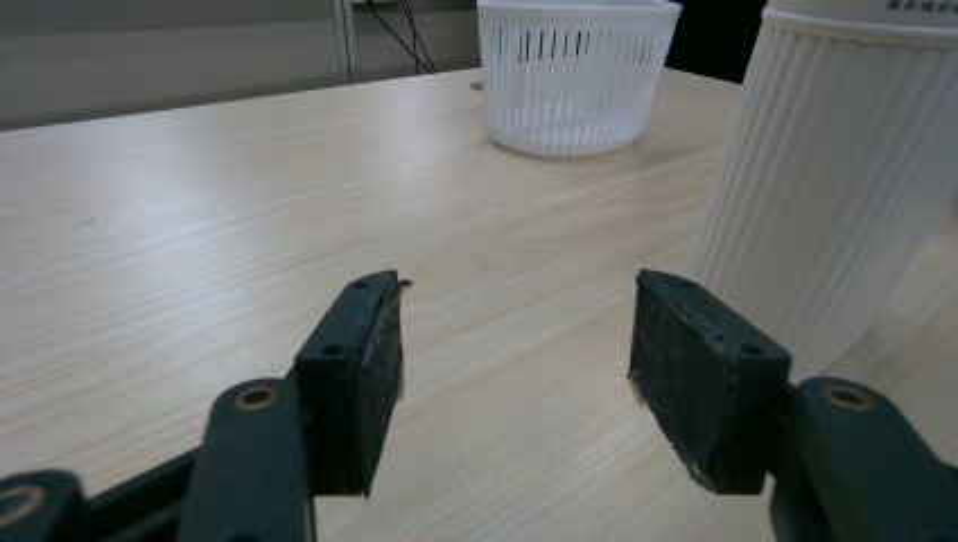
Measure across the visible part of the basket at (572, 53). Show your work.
Actual size: about 12.0 cm
Opposite edges: (484, 77), (658, 77)
Size in the image = 658 - 484 = 174 px
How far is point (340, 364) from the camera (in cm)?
6.9
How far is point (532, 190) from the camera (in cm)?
30.3
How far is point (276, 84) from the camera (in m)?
1.536
